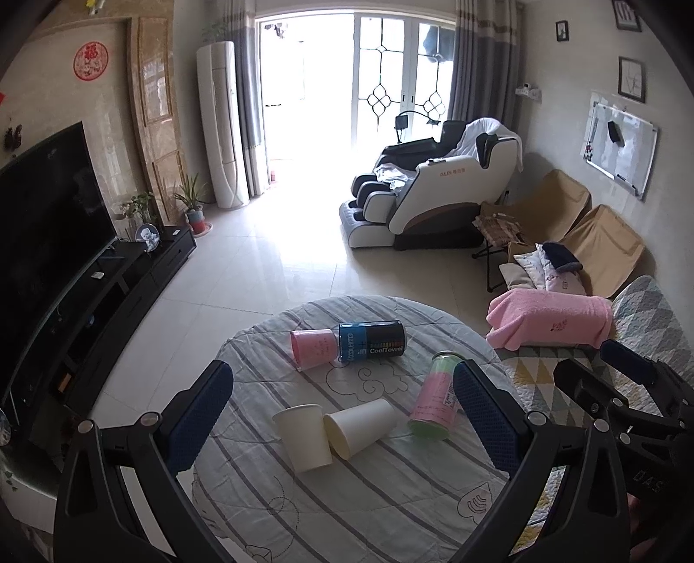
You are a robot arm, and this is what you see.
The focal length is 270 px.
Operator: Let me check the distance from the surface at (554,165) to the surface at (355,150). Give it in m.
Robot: 1.99 m
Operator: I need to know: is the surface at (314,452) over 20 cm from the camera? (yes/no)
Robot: yes
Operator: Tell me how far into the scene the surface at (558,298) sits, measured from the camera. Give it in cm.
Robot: 78 cm
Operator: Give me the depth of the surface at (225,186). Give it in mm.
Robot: 2351 mm
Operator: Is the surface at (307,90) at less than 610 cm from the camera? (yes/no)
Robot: yes
